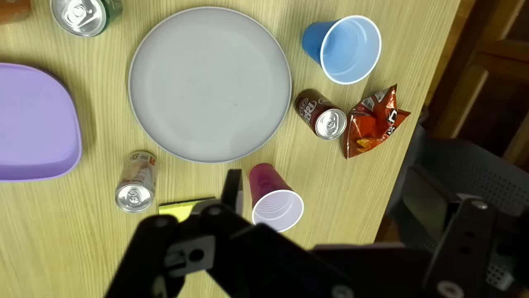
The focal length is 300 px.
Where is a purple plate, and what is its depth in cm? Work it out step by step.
Position in the image: (34, 122)
Edge pixels: (40, 70), (40, 180)
Size in pixels = 180 - 70 = 110 px
Actual size ≈ 17.4 cm
Distance = focal length × actual size / size in pixels = 300 × 17.4 / 110 = 47.5 cm
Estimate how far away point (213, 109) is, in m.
0.529
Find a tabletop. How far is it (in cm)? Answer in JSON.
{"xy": [62, 232], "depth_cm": 57.6}
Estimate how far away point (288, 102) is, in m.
0.546
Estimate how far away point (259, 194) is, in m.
0.522
